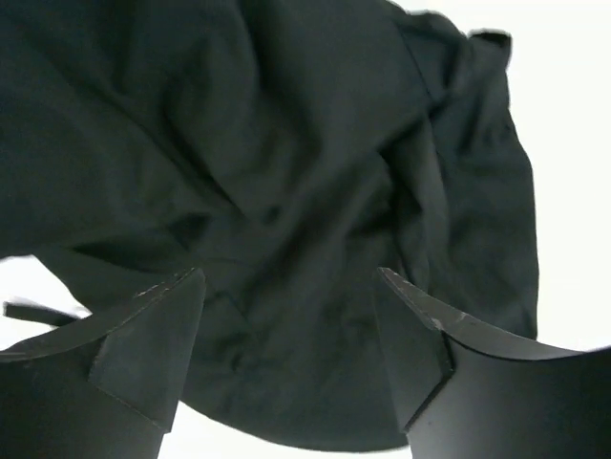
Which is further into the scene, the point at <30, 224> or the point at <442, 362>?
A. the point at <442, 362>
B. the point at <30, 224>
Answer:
B
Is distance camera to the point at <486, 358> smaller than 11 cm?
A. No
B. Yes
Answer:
B
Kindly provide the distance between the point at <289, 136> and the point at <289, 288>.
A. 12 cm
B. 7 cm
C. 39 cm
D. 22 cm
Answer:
A
